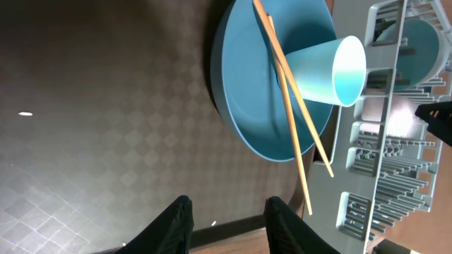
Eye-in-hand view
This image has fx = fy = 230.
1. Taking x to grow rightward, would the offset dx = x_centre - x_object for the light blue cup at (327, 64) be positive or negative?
negative
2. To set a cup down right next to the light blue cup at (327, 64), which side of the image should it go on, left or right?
right
